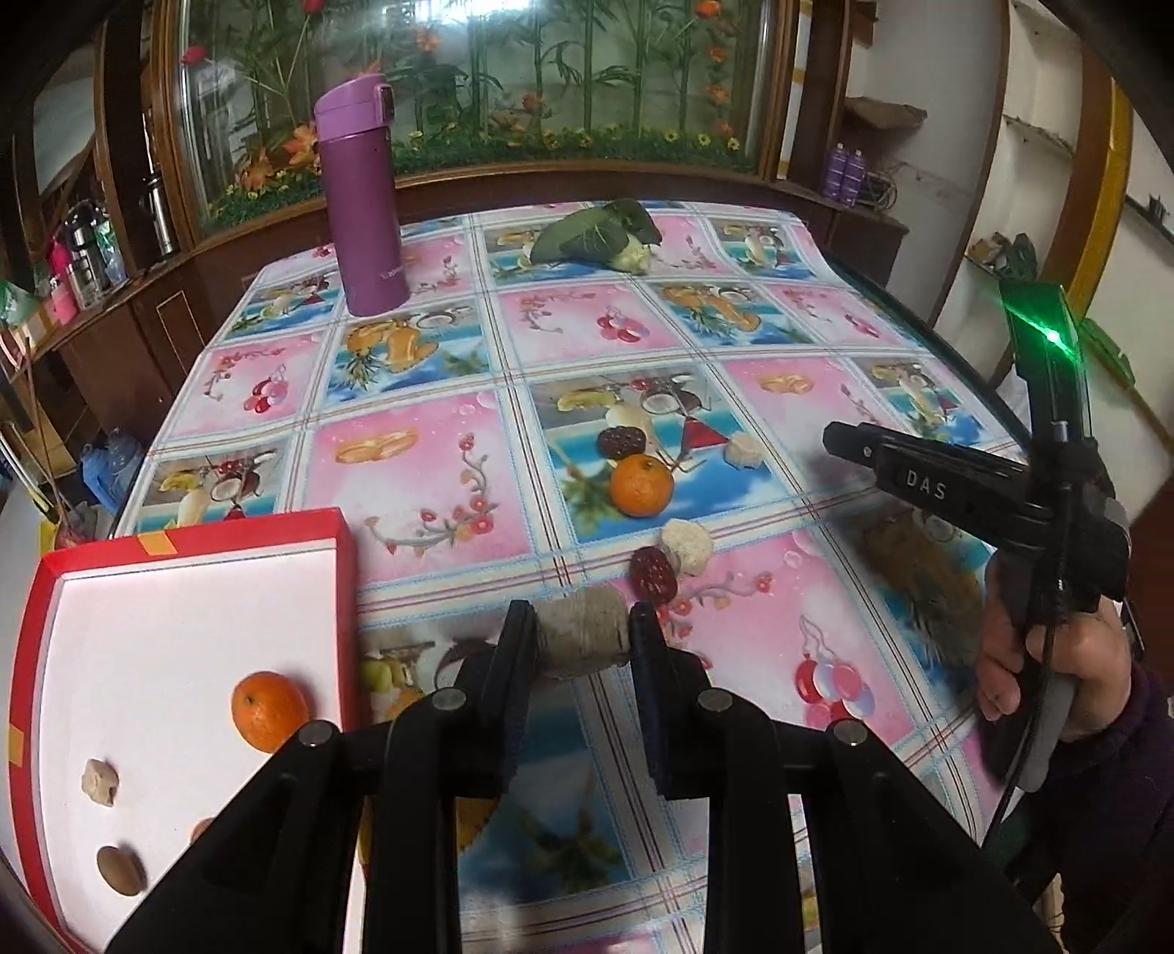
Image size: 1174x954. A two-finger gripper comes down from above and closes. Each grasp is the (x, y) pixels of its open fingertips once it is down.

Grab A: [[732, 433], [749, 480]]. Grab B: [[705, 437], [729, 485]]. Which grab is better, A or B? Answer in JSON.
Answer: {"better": "A", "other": "slips"}

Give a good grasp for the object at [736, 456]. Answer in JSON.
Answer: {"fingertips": [[723, 422], [756, 495]]}

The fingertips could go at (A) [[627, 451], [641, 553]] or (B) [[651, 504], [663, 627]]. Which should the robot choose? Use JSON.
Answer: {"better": "A", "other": "finger_hits_object"}

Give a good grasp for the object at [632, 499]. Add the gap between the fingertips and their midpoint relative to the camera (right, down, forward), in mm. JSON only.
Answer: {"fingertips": [[573, 500], [699, 495]], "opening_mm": 65, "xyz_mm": [28, 1, 226]}

